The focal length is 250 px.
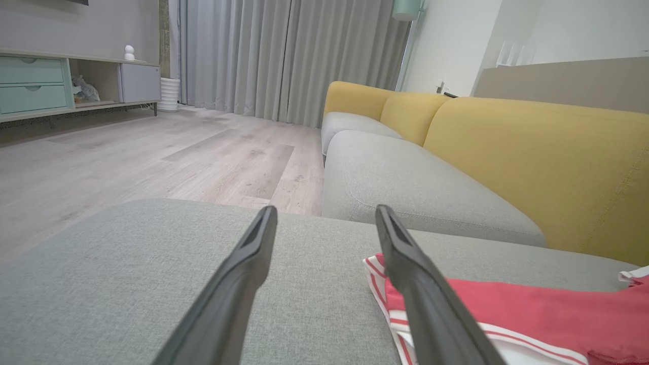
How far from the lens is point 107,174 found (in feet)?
3.813

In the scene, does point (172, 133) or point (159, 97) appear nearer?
point (172, 133)

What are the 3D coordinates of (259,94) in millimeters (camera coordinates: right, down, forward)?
(-881, -1370, 3387)

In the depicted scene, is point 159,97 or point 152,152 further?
point 159,97

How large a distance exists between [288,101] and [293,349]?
3580 mm

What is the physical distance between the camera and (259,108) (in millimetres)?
3458

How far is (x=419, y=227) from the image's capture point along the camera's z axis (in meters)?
0.577

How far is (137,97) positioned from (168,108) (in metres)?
0.615

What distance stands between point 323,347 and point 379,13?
3823mm

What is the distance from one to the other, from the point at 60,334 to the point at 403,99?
7.598 feet

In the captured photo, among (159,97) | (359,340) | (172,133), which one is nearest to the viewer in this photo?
(359,340)

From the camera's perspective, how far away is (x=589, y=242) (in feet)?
1.950

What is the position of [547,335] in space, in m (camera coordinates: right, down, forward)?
(0.196, 0.125, 0.206)

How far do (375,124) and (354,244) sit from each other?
1871 mm

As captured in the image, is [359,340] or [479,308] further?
[479,308]

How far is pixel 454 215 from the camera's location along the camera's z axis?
594mm

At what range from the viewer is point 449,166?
3.372 ft

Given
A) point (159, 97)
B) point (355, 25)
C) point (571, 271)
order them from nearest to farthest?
point (571, 271), point (159, 97), point (355, 25)

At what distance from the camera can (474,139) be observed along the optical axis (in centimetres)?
109.3

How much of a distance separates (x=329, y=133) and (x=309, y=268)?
1.626 meters

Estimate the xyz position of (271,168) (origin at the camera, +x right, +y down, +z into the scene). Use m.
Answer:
(-0.356, -0.172, 1.667)

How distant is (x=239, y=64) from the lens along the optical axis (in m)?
3.245

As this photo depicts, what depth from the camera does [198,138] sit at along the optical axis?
1.994 metres
